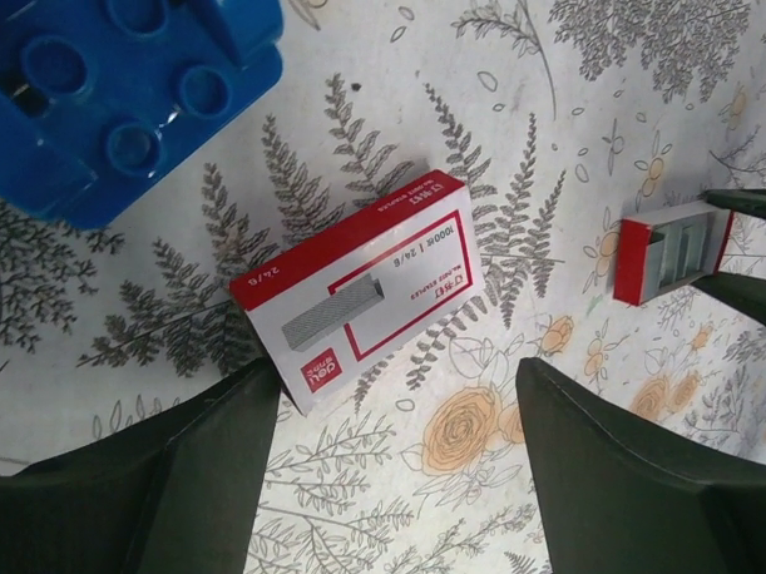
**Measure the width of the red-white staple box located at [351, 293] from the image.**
The estimated width of the red-white staple box located at [351, 293] is 4.0 centimeters.

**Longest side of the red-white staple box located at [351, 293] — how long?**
Lengthwise, the red-white staple box located at [351, 293] comes in at around 6.7 centimeters.

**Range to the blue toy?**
As far as I can tell, the blue toy is 8.4 centimeters from the camera.

